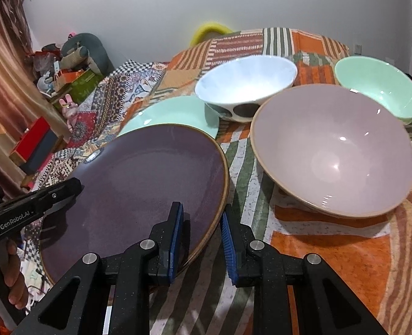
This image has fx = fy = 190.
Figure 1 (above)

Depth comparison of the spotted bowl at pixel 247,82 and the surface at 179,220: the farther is the spotted bowl at pixel 247,82.
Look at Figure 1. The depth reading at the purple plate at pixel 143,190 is 0.163 meters.
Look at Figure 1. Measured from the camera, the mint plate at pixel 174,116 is 0.316 meters away.
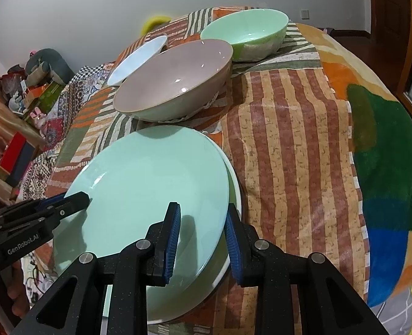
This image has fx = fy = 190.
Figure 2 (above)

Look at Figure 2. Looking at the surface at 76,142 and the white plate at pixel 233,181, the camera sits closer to the white plate at pixel 233,181.
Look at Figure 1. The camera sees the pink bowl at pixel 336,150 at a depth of 0.158 meters.
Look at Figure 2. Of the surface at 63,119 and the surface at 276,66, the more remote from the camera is the surface at 63,119.
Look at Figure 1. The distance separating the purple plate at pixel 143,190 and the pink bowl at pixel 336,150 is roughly 0.192 meters.
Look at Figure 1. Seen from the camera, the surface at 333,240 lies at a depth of 0.116 meters.
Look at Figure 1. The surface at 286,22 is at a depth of 0.993 meters.
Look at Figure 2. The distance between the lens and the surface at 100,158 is 0.196 meters.
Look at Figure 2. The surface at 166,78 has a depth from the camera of 0.244 meters.
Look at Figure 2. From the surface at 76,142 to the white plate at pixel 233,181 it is 0.358 meters.
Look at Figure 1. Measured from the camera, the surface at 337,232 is 0.119 meters away.
